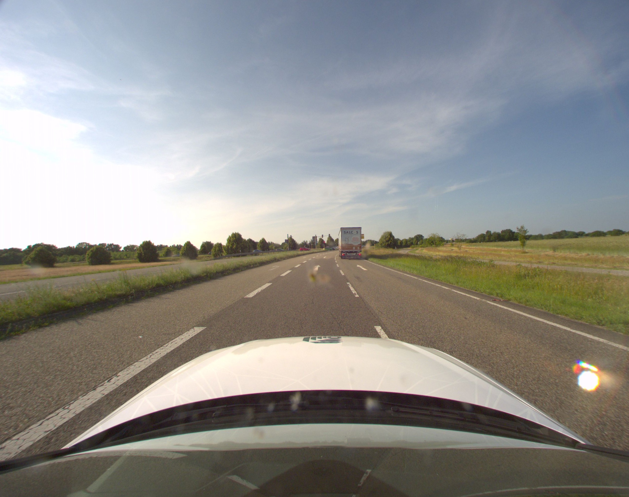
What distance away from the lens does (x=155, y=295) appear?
8.15m

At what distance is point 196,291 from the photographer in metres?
8.75

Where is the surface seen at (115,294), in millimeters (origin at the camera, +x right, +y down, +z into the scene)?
(-6146, 1418, 7104)

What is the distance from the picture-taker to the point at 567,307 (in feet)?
17.3

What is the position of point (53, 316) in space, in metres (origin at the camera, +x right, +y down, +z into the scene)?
(-6.01, 1.55, 5.34)

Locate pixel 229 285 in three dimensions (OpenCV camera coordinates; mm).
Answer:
(-3885, 1630, 10258)

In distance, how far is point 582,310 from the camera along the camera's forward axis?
5.13 metres

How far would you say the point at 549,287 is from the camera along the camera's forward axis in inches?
315

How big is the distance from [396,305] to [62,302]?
8.26 meters

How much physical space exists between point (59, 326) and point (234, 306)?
3.45 metres

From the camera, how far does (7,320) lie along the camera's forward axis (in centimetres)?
467

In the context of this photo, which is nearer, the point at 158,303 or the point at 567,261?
the point at 158,303

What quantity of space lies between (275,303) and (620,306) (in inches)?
311

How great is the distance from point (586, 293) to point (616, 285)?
2.10 meters

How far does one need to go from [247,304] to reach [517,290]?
8.25 metres

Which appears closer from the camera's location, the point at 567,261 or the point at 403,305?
the point at 403,305

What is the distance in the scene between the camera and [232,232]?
5208cm

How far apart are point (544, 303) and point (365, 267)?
41.2 feet

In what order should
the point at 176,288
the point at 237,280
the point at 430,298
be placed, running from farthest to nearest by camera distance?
1. the point at 237,280
2. the point at 176,288
3. the point at 430,298

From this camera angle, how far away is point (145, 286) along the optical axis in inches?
333

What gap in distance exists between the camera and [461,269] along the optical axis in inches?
532

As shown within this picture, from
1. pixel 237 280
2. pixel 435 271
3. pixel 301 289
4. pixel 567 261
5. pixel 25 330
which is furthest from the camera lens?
pixel 567 261

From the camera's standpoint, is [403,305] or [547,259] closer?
[403,305]
